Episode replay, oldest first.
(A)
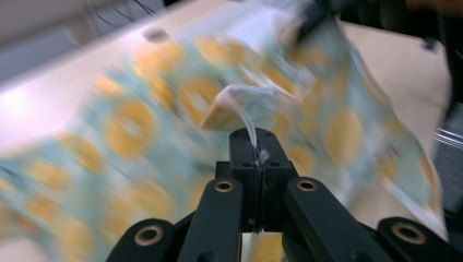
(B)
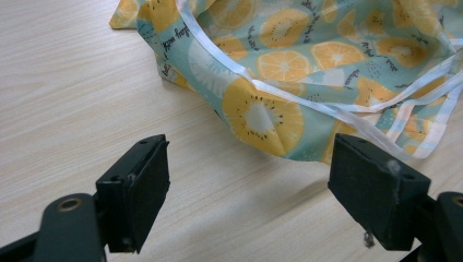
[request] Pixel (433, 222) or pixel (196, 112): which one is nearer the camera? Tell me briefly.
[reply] Pixel (433, 222) is nearer the lens.
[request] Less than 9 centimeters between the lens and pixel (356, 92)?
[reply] no
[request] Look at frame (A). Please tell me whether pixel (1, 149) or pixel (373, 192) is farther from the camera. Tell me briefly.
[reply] That would be pixel (1, 149).
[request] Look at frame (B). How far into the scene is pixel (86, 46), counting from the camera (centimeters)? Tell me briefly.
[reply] Around 23.7 centimeters.
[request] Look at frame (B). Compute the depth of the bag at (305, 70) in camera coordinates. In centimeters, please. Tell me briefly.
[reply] The camera is 21.0 centimeters from the bag at (305, 70).
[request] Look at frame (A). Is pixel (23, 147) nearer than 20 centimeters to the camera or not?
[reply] no
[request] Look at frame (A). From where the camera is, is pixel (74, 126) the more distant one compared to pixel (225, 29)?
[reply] no
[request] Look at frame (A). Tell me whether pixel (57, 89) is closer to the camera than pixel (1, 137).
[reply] no
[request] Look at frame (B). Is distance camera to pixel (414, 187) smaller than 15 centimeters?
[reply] yes
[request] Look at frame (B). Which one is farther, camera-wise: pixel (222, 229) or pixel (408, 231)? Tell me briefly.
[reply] My answer is pixel (222, 229).
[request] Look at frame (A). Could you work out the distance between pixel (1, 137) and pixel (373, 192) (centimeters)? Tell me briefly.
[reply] approx 49.5 centimeters
